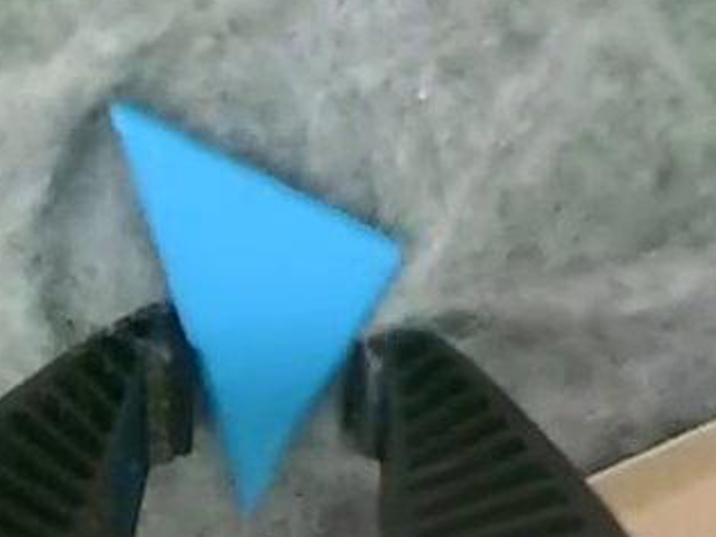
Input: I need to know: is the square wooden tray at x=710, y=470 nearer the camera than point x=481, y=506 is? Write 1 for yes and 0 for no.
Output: 0
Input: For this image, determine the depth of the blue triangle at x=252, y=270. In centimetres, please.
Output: 11.0 centimeters
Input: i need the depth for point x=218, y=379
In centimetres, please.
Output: 11.4 centimeters
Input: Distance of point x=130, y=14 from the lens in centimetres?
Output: 10.3 centimeters
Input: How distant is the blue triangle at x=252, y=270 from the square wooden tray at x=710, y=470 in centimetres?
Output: 6.2 centimeters
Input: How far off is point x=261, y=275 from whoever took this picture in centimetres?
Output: 11.0 centimeters
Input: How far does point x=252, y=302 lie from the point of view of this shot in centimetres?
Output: 11.1 centimeters
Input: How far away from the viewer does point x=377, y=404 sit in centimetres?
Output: 11.4 centimeters
